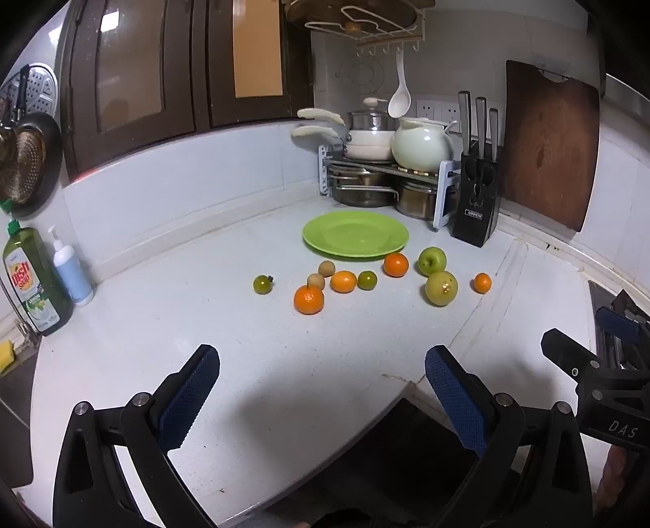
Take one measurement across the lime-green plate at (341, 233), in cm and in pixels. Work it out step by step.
Real span ≈ 21.9 cm
Edges: (302, 232), (408, 235)
Span in pixels = √((408 − 302)² + (235 − 232)²) = 106 px
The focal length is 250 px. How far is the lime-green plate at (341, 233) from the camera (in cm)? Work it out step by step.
Depth = focal length × real span / span in pixels = 250 × 21.9 / 106 = 51.7 cm
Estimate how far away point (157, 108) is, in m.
0.412
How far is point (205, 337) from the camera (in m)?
0.303
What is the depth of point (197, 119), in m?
0.496
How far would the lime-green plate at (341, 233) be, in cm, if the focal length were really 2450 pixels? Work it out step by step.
Depth = focal length × real span / span in pixels = 2450 × 21.9 / 106 = 506.2 cm
